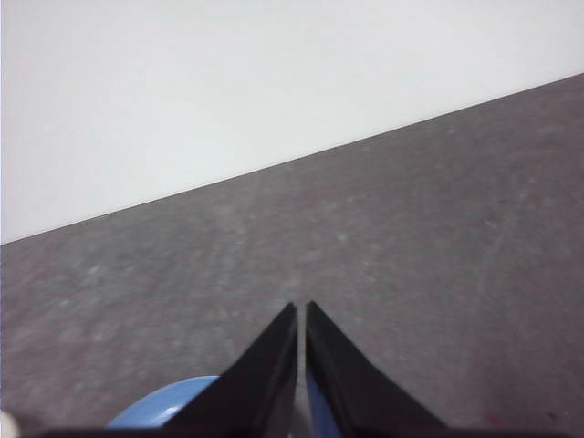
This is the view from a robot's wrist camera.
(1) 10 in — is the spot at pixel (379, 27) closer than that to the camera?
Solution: nope
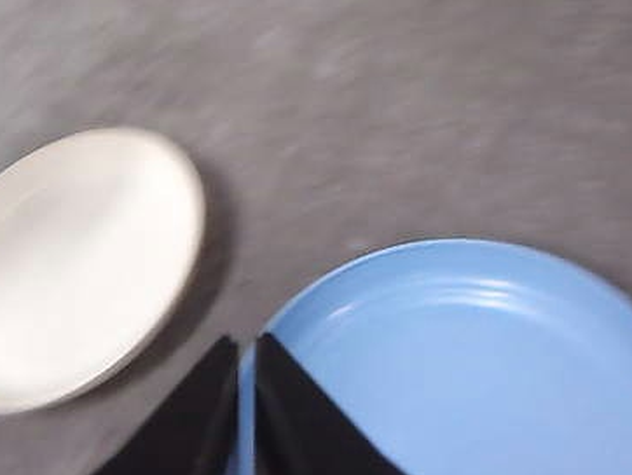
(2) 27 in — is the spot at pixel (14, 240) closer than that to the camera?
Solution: yep
